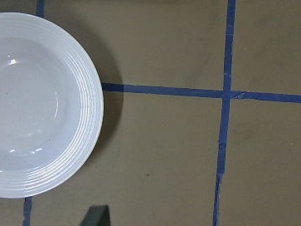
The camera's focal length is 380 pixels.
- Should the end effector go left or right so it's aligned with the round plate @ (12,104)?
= left
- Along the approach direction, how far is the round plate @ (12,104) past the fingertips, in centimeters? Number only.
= 33.3
